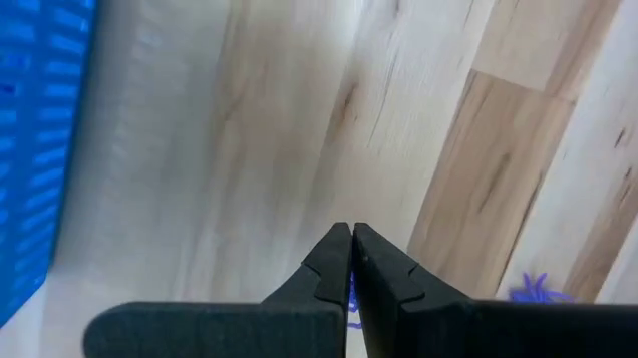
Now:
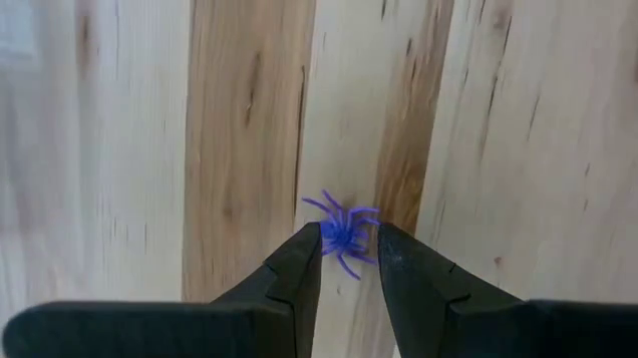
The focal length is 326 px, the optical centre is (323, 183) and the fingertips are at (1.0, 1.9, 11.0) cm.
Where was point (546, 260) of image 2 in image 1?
out of view
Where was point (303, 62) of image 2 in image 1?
[543, 167]
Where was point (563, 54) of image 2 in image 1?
out of view
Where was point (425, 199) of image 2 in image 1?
[603, 290]
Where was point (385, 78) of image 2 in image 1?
[604, 193]
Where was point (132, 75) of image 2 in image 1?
[385, 148]
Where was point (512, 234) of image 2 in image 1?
out of view
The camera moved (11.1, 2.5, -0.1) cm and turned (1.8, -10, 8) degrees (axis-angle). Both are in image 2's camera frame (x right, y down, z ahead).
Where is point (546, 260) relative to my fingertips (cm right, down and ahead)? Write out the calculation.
Match in image 1: out of view, so can't triangulate
Estimated depth ≈ 11.3 cm
Right of the camera = (x − centre x) × depth / focal length = (546 − 323) × 11.3 / 326 = 7.7 cm
Down from the camera = (y − centre y) × depth / focal length = (260 − 183) × 11.3 / 326 = 2.7 cm
From the fingertips = (right, down, depth) − fingertips = (7.7, 2.7, 11.3) − (1.0, 1.9, 11.0) = (6.7, 0.8, 0.3) cm
Is that point where the fingertips would close? no
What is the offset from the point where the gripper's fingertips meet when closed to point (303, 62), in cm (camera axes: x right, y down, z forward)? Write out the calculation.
Match in image 1: (543, 167)
Lens distortion: small
With the camera's turn undone = (543, 167) rotated by (-1.8, 10, -8) degrees = (632, 136)
Disparity in x = 632 − 303 = 329 px
Pixels from centre = 632 − 323 = 309 px
Depth = (focal length × move right − pixels from centre × move ahead) / disparity = (326 × 11.1 − 309 × (-0.1)) / 329 = (3618.6 − (-30.9)) / 329 = 3649.5 / 329 = 11.1 cm
Right of the camera = (x − centre x) × depth / focal length = (303 − 323) × 11.1 / 326 = -0.7 cm
Down from the camera = (y − centre y) × depth / focal length = (62 − 183) × 11.1 / 326 = -4.1 cm
From the fingertips = (right, down, depth) − fingertips = (-0.7, -4.1, 11.1) − (1.0, 1.9, 11.0) = (-1.7, -6.0, 0.1) cm
Is that point where the fingertips would close? no
